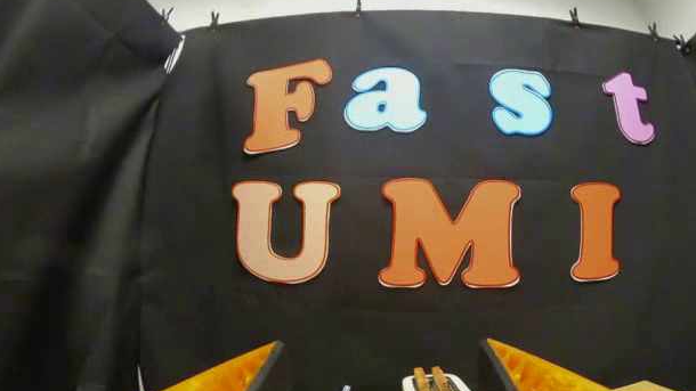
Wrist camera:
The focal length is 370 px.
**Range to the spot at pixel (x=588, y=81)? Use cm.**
around 94.7cm

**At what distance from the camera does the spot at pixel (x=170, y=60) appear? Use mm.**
around 1134mm

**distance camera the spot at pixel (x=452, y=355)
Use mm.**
around 759mm

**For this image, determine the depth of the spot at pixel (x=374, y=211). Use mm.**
around 872mm

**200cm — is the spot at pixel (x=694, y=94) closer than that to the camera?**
yes

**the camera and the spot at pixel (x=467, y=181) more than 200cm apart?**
no

